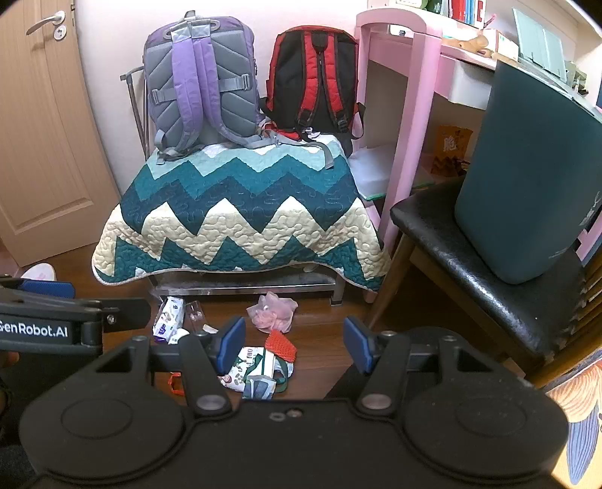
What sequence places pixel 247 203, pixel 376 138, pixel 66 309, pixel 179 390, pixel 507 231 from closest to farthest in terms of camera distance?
pixel 66 309, pixel 507 231, pixel 247 203, pixel 179 390, pixel 376 138

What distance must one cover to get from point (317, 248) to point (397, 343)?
0.60 metres

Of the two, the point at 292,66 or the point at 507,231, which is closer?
the point at 507,231

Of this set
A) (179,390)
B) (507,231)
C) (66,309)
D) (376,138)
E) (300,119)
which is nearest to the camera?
(66,309)

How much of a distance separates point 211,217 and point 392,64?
573 mm

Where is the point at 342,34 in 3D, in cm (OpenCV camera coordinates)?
(13.8, -67.2, 64.2)

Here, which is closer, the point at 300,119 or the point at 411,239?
the point at 411,239

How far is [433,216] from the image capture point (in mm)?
462

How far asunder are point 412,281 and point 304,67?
30.94 inches

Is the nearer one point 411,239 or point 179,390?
point 411,239

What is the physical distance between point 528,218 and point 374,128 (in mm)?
776

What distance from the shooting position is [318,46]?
662mm

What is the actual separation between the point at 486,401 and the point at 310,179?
0.65 m

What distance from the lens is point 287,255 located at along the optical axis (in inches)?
26.70

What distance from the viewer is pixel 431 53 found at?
338 millimetres

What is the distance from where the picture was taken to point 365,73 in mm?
720

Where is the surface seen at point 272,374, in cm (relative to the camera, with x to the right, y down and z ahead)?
(-6.3, 30.3, 67.2)

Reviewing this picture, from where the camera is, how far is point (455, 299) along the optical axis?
0.43m

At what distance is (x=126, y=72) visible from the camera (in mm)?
683

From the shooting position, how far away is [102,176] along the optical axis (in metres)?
0.88

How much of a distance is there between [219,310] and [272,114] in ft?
2.07

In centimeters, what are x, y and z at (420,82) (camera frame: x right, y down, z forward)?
(21.6, -30.4, 38.6)

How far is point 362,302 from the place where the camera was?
86.9 cm
